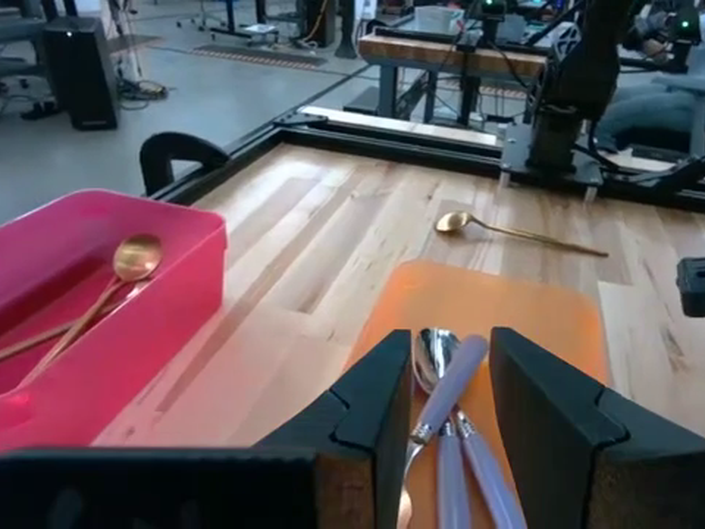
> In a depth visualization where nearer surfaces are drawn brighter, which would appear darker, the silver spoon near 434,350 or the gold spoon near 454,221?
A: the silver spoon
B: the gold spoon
B
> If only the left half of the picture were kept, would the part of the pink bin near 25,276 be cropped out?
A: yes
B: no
B
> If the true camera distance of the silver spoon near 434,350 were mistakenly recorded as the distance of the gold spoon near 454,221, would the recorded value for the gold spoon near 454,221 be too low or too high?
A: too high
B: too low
B
